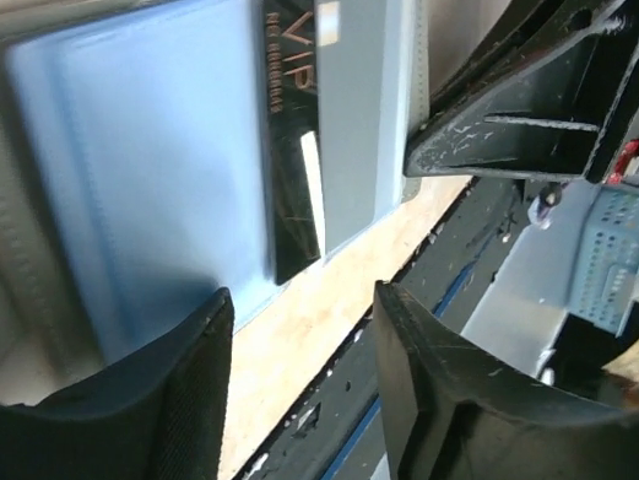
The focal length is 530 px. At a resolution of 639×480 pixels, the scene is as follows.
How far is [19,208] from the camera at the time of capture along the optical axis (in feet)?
0.341

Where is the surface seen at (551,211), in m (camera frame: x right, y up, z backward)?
(0.220, 0.027, -0.504)

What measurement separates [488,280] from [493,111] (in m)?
0.226

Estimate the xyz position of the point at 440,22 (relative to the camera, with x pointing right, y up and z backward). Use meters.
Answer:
(0.052, 0.093, -0.226)

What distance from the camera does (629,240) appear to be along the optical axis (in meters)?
0.724

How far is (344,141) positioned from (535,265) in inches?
17.55

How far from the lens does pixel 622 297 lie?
0.780 metres

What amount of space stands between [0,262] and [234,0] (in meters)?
0.074

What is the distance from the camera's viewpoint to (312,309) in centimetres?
21.3

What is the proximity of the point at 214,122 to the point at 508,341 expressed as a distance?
0.508m

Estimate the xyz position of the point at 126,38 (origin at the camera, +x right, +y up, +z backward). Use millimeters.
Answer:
(-37, 38, -99)

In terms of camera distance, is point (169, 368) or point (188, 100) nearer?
point (169, 368)

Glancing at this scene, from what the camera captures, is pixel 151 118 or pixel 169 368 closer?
pixel 169 368

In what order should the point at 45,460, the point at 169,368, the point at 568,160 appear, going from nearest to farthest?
the point at 45,460
the point at 169,368
the point at 568,160

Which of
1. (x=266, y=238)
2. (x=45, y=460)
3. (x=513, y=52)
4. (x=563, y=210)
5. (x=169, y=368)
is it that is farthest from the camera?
(x=563, y=210)

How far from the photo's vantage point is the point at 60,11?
0.321 ft

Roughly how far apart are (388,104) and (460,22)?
9.2cm

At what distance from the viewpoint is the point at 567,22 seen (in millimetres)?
190

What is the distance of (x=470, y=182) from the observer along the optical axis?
0.325m

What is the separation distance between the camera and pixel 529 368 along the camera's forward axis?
0.752m

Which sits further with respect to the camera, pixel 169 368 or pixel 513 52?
pixel 513 52

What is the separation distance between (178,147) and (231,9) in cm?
3.3

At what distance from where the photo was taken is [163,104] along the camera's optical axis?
11.1 centimetres
